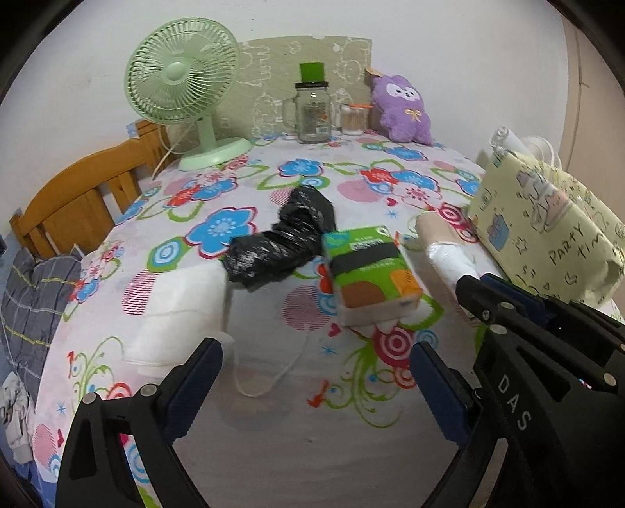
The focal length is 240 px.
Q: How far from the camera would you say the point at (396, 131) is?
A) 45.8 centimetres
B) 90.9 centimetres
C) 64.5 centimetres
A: A
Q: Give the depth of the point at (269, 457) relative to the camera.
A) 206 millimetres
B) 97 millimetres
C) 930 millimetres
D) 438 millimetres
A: B
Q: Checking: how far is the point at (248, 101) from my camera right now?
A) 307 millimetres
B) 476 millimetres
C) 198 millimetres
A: B
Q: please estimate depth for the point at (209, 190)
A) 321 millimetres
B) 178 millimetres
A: A
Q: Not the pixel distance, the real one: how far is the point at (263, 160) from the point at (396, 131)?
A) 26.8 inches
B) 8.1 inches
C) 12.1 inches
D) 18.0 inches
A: C
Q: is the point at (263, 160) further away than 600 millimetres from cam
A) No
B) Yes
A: A
